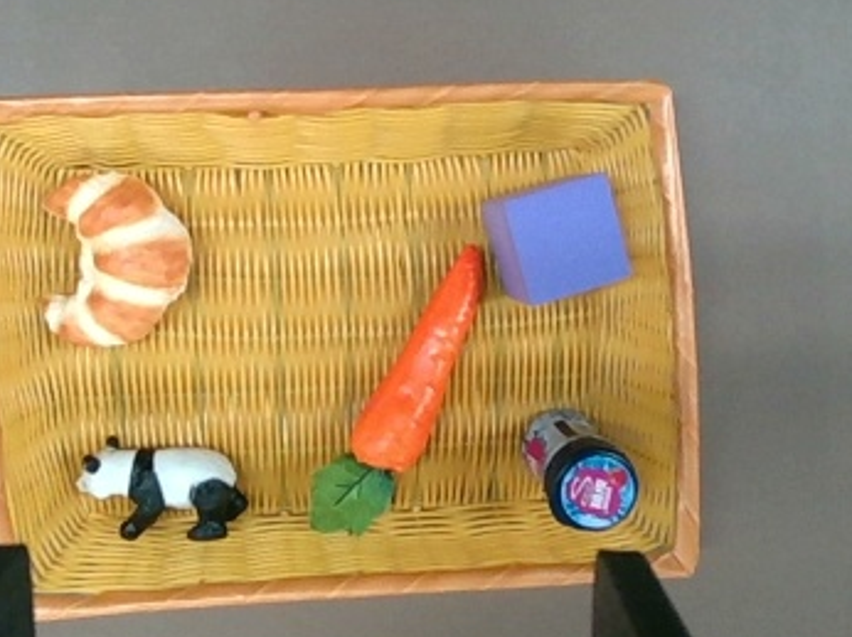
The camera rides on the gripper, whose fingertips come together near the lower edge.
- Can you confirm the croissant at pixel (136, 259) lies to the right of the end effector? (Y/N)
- N
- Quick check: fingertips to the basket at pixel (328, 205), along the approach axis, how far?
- 421 millimeters along the approach axis.
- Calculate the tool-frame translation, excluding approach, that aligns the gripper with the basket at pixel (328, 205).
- Move 17 millimeters left and 51 millimeters up.
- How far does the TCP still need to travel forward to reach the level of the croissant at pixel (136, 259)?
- 361 millimeters more.
